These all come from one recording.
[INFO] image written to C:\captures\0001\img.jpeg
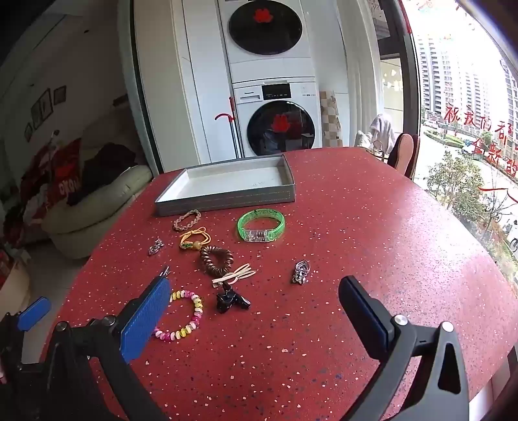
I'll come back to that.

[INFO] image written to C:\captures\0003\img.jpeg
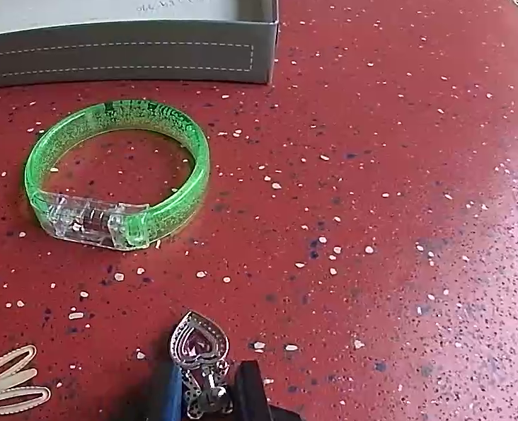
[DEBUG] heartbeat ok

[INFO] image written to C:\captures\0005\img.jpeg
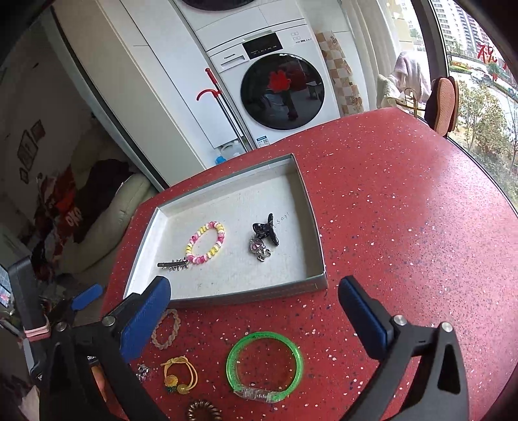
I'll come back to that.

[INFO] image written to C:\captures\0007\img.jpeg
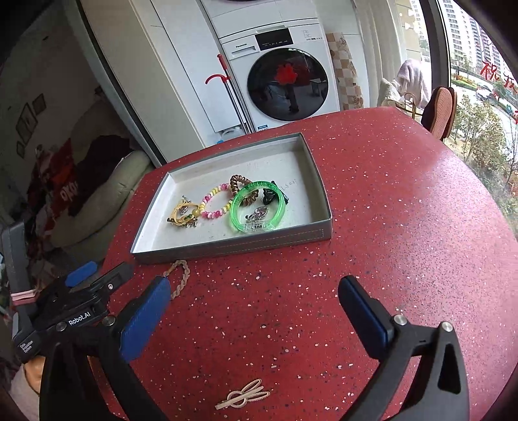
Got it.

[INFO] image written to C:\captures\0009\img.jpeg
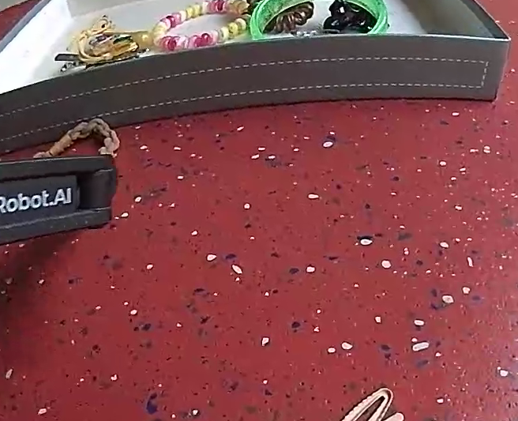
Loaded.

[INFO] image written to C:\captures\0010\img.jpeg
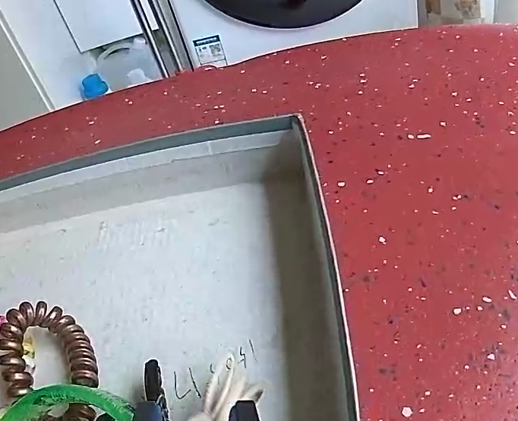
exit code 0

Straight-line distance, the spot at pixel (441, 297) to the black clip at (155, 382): 11.5 cm.
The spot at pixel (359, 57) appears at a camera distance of 30.8 cm.
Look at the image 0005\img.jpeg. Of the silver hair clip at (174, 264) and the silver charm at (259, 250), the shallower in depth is the silver charm.
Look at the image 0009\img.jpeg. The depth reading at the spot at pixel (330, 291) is 15.4 cm.
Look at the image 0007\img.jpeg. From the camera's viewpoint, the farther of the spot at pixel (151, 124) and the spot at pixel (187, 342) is the spot at pixel (151, 124).
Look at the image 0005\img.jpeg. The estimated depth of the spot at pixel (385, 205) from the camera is 21.1 cm.
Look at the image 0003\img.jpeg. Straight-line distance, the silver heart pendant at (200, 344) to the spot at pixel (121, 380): 2.8 cm.
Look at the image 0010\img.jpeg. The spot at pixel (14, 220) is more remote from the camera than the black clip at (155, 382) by 8.4 cm.
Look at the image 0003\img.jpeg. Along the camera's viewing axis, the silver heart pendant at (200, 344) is 13.1 cm out.
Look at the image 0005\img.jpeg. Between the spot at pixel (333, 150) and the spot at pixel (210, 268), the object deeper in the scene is the spot at pixel (333, 150).
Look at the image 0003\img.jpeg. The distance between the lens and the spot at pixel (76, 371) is 12.2 cm.
